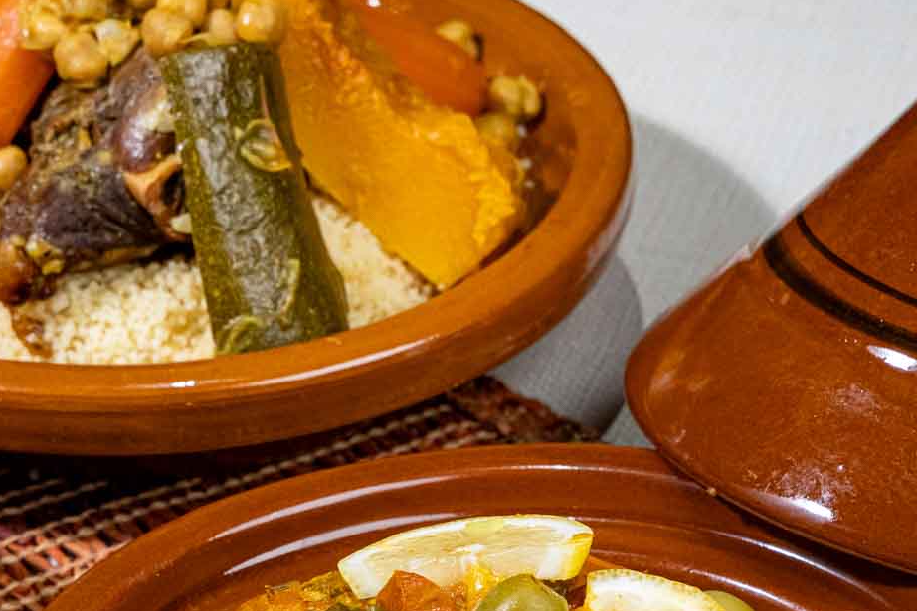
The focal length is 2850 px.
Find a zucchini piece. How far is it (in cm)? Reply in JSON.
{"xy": [251, 201], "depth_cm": 73.7}
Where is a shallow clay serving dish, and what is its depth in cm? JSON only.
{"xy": [152, 396], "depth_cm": 69.7}
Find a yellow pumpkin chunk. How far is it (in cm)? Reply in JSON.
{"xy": [379, 120], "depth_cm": 77.7}
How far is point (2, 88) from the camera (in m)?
0.785
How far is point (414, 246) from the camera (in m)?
0.780
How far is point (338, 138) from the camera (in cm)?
78.0
